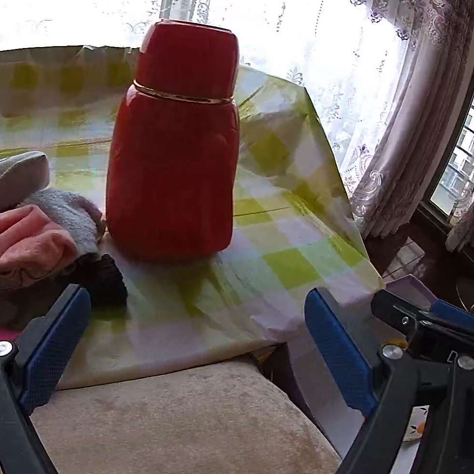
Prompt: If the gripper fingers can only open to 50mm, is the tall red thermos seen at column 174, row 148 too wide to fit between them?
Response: yes

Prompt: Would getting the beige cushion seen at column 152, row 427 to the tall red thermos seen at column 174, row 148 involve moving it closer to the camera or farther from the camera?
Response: farther

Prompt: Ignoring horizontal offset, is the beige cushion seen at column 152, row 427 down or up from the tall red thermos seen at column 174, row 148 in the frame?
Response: down

